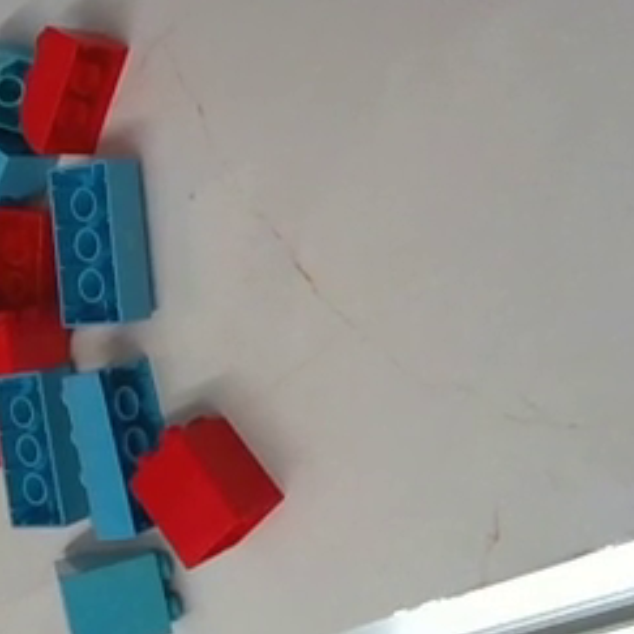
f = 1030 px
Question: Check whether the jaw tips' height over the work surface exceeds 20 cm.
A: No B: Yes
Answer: B

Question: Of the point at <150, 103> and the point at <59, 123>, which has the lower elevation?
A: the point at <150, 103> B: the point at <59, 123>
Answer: A

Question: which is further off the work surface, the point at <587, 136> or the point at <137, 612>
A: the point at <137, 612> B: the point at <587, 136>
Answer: A

